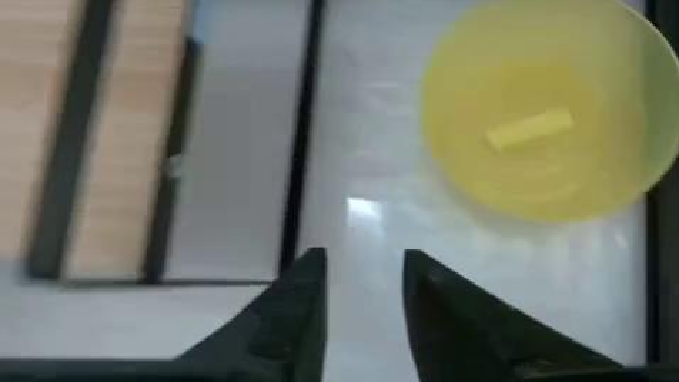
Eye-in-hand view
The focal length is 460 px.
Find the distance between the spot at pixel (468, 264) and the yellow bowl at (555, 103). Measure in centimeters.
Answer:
10.7 cm
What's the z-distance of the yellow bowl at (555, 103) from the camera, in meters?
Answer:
0.272 m
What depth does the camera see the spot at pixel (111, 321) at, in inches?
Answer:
11.5 in
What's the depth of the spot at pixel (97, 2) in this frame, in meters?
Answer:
0.148 m
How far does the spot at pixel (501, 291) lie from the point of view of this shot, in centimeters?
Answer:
25.4 cm
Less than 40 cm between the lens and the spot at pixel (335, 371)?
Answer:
Yes
